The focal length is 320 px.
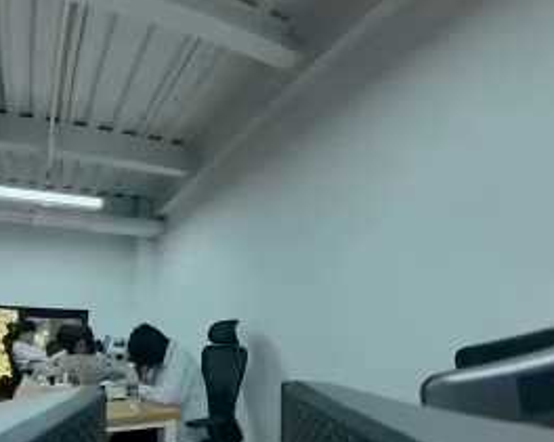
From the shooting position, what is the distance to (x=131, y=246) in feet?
13.697

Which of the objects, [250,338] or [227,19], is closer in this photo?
[227,19]

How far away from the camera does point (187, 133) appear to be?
9.442 feet

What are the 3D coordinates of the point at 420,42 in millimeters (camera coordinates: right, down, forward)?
(694, -810, 1380)

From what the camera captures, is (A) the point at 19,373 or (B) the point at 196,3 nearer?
(B) the point at 196,3

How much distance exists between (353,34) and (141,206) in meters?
3.505

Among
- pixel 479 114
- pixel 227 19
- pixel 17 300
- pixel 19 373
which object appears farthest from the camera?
pixel 17 300

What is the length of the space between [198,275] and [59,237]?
227.0 cm

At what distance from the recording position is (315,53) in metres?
1.749

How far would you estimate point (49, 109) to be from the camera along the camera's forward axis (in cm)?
214.4

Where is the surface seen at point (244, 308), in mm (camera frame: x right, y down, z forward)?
(-219, 635, 2240)

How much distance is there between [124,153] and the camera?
103.37 inches

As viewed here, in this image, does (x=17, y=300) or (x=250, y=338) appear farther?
(x=17, y=300)

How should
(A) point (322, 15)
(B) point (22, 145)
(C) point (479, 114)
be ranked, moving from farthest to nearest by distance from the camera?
1. (B) point (22, 145)
2. (A) point (322, 15)
3. (C) point (479, 114)

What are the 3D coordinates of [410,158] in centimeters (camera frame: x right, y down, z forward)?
(59.1, -27.4, 140.8)

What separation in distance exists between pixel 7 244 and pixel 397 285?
4.296 m

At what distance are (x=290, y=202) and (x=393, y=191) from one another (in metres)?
0.697

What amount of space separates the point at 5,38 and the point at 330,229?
2.355 metres

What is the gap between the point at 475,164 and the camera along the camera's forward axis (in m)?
1.185

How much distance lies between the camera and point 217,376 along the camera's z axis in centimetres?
195.0

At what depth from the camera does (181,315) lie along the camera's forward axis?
3.078 metres

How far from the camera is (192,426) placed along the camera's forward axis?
56.78 inches

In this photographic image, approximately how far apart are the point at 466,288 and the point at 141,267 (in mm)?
3772
